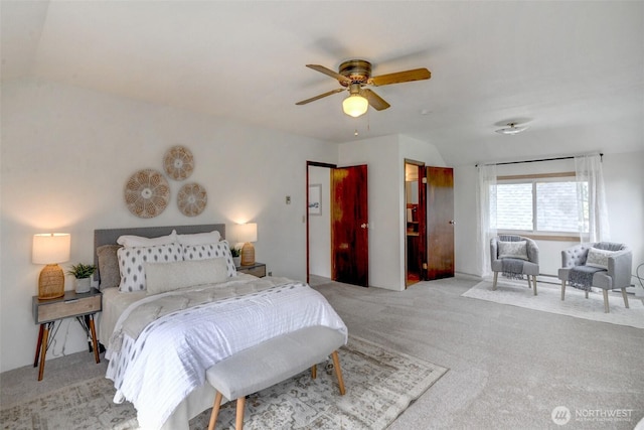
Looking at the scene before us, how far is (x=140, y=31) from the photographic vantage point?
2.14 metres

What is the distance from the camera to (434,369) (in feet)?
8.96

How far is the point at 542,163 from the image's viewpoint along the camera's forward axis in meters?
5.67

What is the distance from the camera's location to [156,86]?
10.2 feet

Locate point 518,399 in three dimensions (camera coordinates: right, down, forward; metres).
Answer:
(1.42, 1.33, 2.30)

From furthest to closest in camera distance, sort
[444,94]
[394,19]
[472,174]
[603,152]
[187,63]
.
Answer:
[472,174] > [603,152] > [444,94] > [187,63] > [394,19]

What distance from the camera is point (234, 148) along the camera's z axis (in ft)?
14.5

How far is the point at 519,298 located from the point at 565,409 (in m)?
2.88

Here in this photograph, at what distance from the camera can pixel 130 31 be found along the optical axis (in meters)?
2.13

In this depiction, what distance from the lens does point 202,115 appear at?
13.3 ft

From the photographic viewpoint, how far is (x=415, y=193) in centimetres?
723

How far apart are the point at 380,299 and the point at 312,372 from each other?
7.82 ft

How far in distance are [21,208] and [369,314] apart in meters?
3.79

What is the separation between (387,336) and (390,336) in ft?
0.11

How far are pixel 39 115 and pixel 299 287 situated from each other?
112 inches

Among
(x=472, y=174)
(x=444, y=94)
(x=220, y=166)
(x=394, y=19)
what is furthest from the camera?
(x=472, y=174)

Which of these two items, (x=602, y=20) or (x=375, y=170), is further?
(x=375, y=170)

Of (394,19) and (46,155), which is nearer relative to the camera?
(394,19)

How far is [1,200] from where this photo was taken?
9.06 feet

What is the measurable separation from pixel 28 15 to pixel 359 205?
4634 mm

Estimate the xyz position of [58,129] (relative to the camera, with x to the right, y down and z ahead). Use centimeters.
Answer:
(-251, -81, 304)

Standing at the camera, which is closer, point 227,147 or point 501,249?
point 227,147

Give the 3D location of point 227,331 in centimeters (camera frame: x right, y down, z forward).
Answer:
(-62, 77, 211)
